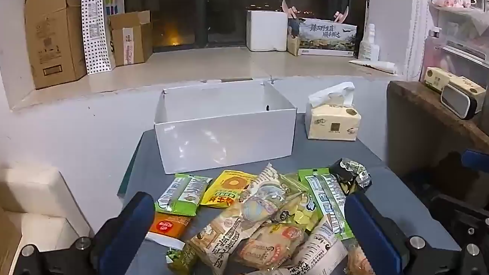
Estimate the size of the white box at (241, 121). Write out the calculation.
Actual size: about 27.9 cm
Opposite edges: (156, 132), (296, 115)
Apparent size = sqrt((296 - 156)^2 + (132 - 115)^2) = 141 px
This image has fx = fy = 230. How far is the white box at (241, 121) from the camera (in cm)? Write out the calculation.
Depth = focal length * actual size / apparent size = 230 * 27.9 / 141 = 45.5 cm
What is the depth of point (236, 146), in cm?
46.9
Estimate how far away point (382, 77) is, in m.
0.733
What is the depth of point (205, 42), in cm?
106.4
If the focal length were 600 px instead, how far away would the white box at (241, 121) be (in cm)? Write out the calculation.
Depth = focal length * actual size / apparent size = 600 * 27.9 / 141 = 118.7 cm
